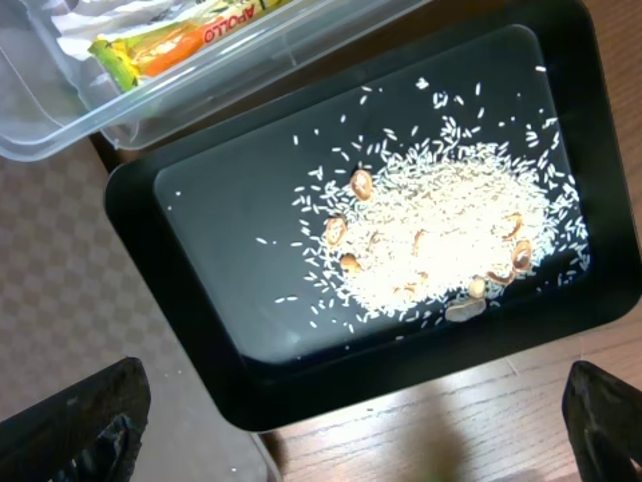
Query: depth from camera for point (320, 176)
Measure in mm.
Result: 270 mm or so.
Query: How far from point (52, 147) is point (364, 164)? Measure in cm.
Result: Somewhere around 16 cm.
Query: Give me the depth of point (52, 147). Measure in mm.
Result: Its depth is about 179 mm.
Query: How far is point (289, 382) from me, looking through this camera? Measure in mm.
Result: The depth is 315 mm.
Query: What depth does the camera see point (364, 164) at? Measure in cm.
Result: 27 cm from the camera.
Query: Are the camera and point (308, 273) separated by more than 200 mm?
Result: yes
